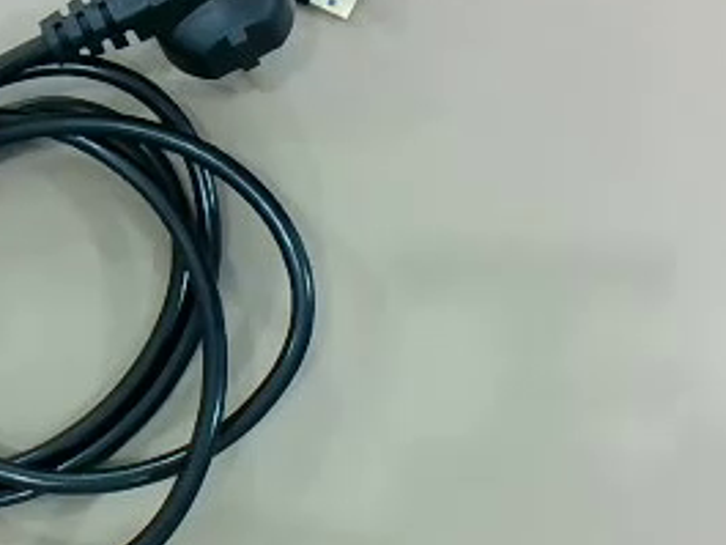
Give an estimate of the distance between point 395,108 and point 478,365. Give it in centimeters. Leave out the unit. 7.7
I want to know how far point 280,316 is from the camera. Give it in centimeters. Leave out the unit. 26.1
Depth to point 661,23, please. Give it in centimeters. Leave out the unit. 32.0
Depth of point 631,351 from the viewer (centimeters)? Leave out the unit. 29.0
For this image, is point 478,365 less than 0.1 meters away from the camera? Nope.
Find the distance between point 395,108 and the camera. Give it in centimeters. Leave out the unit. 28.4
